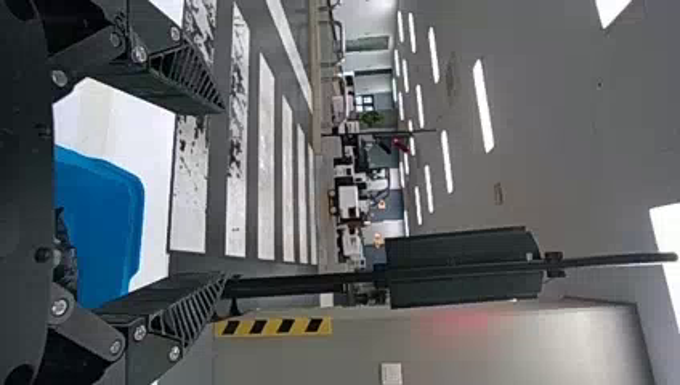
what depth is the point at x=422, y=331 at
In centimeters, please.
220.2 centimeters
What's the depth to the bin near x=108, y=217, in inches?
16.3 inches
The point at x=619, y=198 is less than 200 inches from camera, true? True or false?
true
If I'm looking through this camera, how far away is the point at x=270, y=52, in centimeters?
418.9 centimeters
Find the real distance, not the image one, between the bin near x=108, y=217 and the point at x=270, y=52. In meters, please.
4.190 meters
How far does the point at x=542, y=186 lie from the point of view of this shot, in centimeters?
323.4 centimeters
